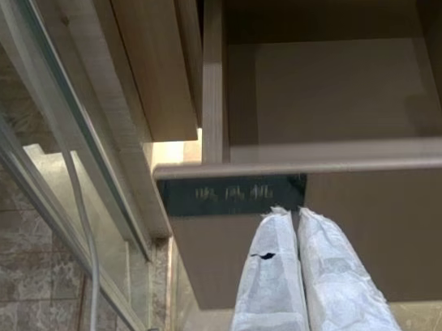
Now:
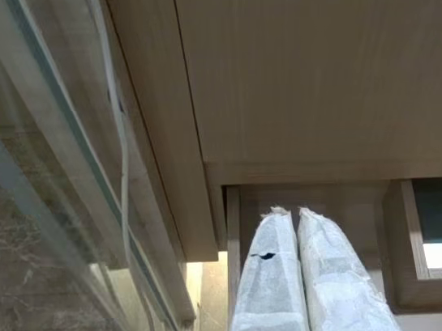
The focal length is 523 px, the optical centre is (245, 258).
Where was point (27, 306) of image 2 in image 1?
out of view
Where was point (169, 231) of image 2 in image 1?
[113, 59]
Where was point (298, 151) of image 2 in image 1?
out of view
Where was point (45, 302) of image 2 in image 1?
out of view
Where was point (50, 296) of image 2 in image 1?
out of view
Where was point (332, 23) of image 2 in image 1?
out of view
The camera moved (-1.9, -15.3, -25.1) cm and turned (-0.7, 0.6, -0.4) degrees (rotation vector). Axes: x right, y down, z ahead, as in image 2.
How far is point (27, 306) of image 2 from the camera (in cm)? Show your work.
Same point in image 1: out of view, so can't triangulate
Depth by eye ≈ 101.2 cm
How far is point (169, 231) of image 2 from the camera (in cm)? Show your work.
Same point in image 1: (113, 59)
Lens distortion: small
Without the rotation = (113, 59) rotated by (0.7, -0.6, 0.4) degrees = (108, 50)
Shift in y = 50 − 231 = -181 px
Pixels from centre = 50 − 258 = -208 px
Depth = (focal length × move down − pixels from centre × move ahead) / shift = (523 × (-15.3) − (-208) × (-25.1)) / (-181) = (-8001.9 − 5220.8) / (-181) = -13222.7 / (-181) = 73.1 cm
